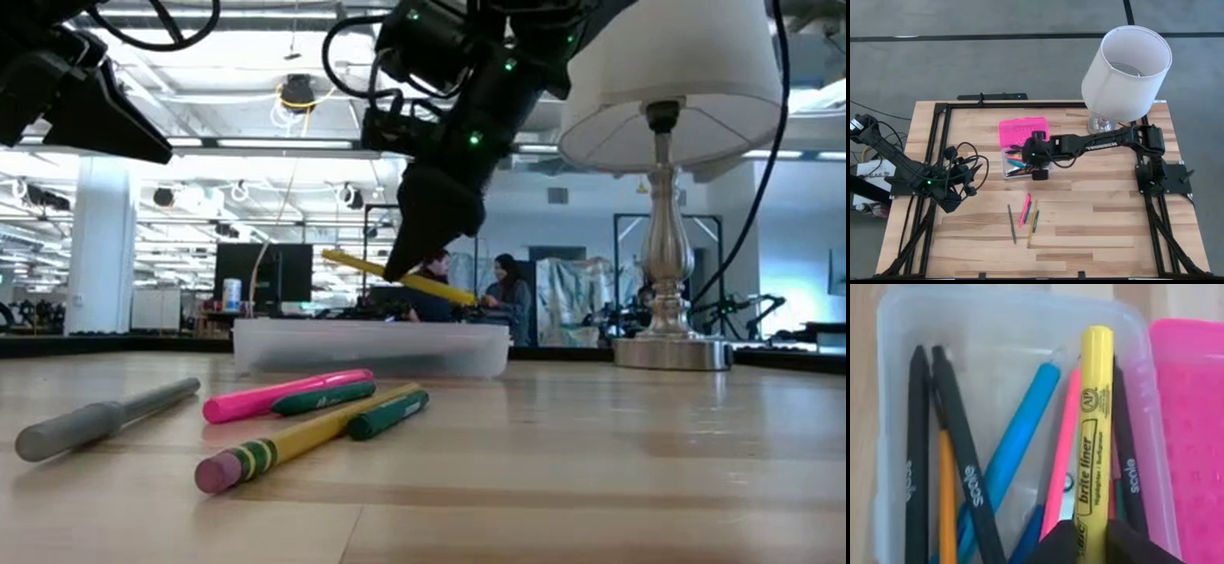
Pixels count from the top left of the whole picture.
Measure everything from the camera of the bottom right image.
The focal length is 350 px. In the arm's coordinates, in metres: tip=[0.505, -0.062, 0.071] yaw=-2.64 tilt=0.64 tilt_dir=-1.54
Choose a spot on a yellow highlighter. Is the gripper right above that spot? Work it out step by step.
Yellow highlighter: pixel (1089, 440)
Going straight down, the gripper lands at: (1089, 533)
Gap right in the picture ≈ -0.005 m
Gap up in the picture ≈ 0.026 m
Picture right, in the arm's axes = (cos(yaw), sin(yaw)) = (cos(-2.64), sin(-2.64)) = (-0.877, -0.481)
Picture up, in the arm's axes = (-sin(yaw), cos(yaw)) = (0.481, -0.877)
Move = gap right × picture right + gap up × picture up = -0.005 × (-0.877, -0.481) + 0.026 × (0.481, -0.877) = (0.017, -0.020) m
New position = tip + move = (0.505, -0.062) + (0.017, -0.020) = (0.522, -0.082) m
Distance to move = √(0.017² + (-0.020)²) = 0.026 m
Lined up (within 0.02 m)? 0.026 ≥ 0.02, so no
